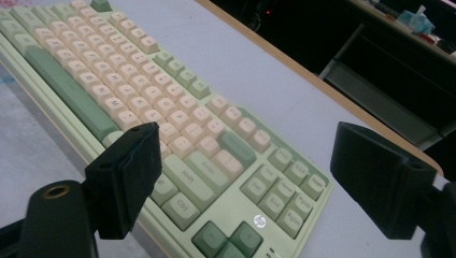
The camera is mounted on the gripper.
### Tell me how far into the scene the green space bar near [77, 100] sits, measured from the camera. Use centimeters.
I'd say 19.0 cm.

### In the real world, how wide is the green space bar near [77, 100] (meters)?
0.017 m wide.

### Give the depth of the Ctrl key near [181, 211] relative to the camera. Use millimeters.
Estimated at 160 mm.

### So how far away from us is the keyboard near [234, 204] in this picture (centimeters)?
Somewhere near 18.3 cm.

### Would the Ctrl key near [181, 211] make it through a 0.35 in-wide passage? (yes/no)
no

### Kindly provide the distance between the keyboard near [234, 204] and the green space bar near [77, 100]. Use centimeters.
I get 15.3 cm.

